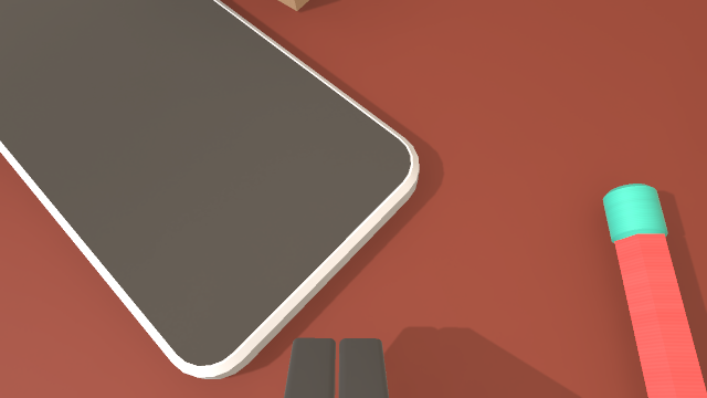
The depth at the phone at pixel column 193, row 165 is 11 cm.
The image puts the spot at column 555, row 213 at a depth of 11 cm.
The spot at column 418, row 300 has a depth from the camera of 10 cm.
